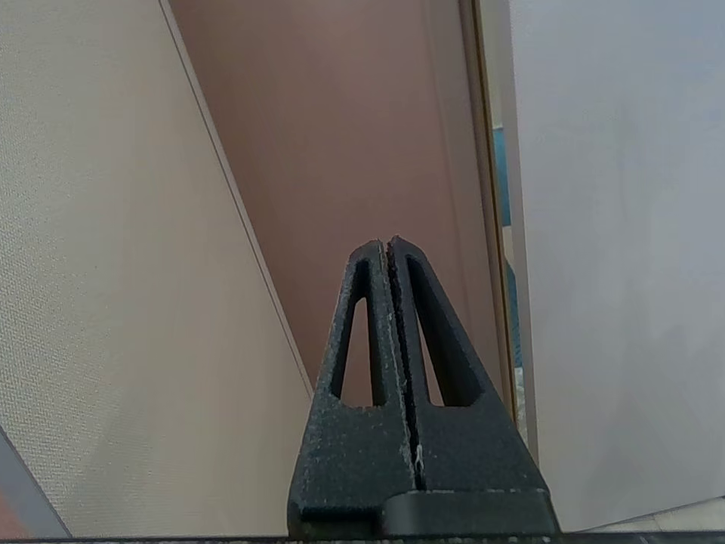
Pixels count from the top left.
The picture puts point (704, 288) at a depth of 22.9 in.
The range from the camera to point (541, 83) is 17.8 in.
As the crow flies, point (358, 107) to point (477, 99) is 5.3 in.
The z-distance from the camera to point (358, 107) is 22.8 in.
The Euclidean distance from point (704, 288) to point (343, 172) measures 17.6 in.
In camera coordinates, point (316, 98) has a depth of 22.6 in.
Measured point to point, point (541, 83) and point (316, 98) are 9.9 in apart.
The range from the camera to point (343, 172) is 24.2 in.
